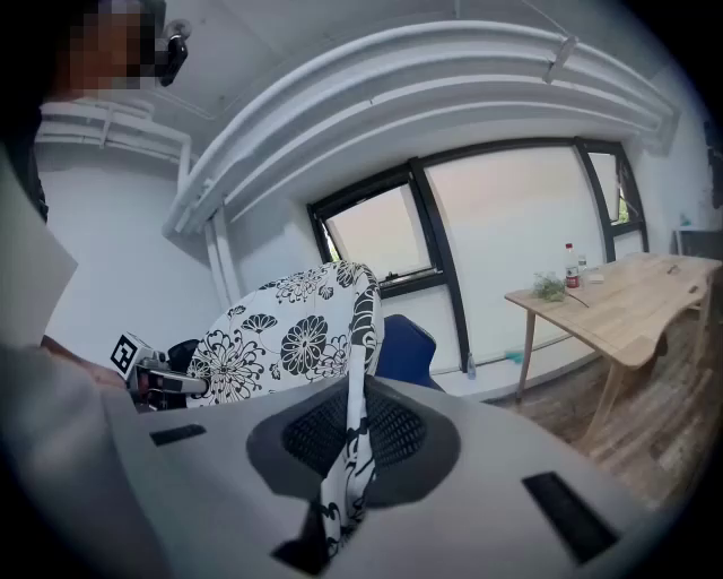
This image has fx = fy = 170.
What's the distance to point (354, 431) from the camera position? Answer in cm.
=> 9.4cm
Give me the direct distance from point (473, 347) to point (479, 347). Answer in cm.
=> 4.5cm
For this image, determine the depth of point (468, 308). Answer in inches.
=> 42.0in
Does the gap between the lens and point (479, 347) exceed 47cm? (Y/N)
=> Y
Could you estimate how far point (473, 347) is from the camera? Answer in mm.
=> 1093mm
